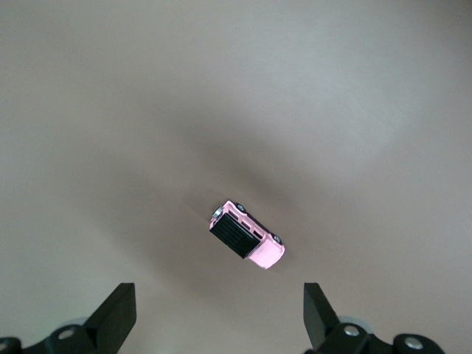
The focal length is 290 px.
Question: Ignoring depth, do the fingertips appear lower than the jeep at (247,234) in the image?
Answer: Yes.

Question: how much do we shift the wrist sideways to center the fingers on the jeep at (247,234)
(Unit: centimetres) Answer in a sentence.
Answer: The lateral move that lines the hand up with the jeep at (247,234) is 2.4cm to the right.

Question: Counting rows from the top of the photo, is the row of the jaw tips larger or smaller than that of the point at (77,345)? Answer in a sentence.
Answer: The row number is smaller for the jaw tips.

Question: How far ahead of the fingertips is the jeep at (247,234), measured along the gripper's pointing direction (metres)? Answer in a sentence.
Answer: Depth-wise, along the approach, the jeep at (247,234) lies in front of the fingers by 0.262m.

